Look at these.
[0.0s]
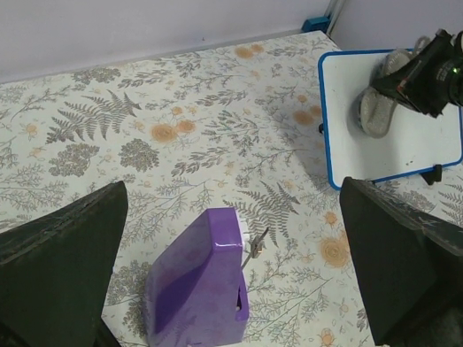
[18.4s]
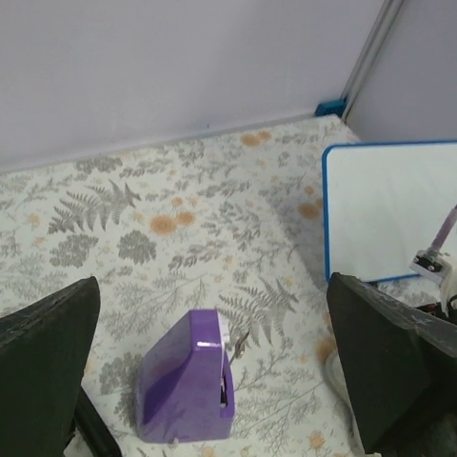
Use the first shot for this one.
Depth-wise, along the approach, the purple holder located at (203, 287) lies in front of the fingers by three centimetres.
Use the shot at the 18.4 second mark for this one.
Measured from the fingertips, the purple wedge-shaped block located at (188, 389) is twenty-five centimetres away.
